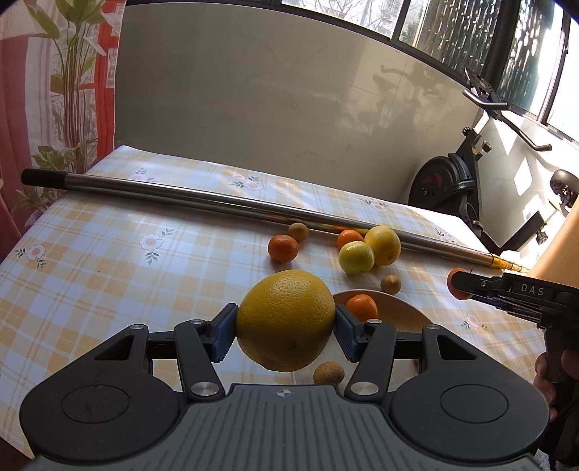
(1) Next, the distance between the spot at (201, 88) and the spot at (423, 55). Give it in millimetres.
Solution: 1295 millimeters.
(2) How far is the spot at (229, 80) from where the picture was taken? Give it in millimetres.
Solution: 1203 millimeters.
(3) Now find how far the spot at (257, 42) is from the spot at (82, 271). Give it in millimetres.
Solution: 1347 millimeters.
(4) What is the true 3D distance from the spot at (229, 80) to the spot at (173, 272)? Give it in millimetres.
Solution: 1284 millimeters.
(5) The spot at (423, 55) is how far from the camera? Give it in millimetres.
Solution: 1147 millimeters.
